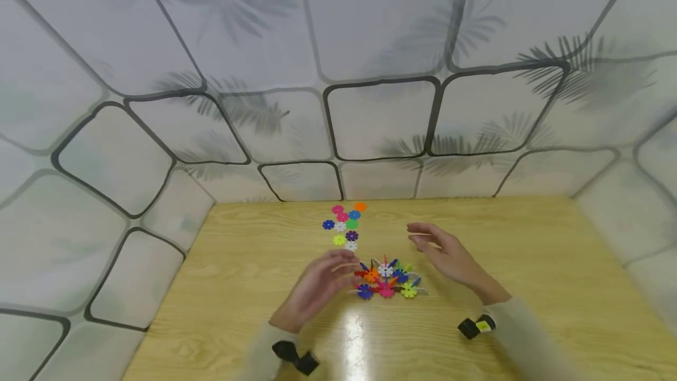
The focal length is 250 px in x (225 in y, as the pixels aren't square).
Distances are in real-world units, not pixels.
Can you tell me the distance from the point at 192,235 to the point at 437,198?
2.165ft

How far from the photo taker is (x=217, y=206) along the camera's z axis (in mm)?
752

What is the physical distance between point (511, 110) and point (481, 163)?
5.83 inches

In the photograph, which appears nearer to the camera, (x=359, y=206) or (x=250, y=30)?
(x=250, y=30)

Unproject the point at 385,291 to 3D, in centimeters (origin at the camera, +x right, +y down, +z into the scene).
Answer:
(9.9, 23.5, 52.6)

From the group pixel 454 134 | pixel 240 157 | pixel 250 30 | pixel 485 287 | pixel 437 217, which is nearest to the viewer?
pixel 250 30

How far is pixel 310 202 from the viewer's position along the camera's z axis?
738 millimetres

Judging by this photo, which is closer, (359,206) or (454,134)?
(454,134)

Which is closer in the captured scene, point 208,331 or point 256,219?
point 208,331

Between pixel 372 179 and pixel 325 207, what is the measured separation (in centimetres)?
17.6

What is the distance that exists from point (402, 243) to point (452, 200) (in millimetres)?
199

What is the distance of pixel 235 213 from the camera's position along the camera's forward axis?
0.73 m

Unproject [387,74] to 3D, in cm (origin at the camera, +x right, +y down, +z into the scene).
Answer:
(7.8, -19.9, 39.6)

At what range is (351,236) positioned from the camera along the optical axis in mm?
641

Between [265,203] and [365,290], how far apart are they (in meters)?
0.40

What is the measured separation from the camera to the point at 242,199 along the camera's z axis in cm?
75.0

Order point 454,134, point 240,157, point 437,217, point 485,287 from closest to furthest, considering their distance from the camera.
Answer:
point 485,287 → point 454,134 → point 240,157 → point 437,217

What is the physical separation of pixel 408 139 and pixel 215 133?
1.296 feet

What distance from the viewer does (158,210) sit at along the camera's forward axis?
567mm

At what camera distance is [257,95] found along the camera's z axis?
43.6 centimetres

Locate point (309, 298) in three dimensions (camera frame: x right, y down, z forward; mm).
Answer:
(-45, 194, 410)

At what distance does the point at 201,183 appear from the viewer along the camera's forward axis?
68.2 centimetres

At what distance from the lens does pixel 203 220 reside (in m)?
0.71
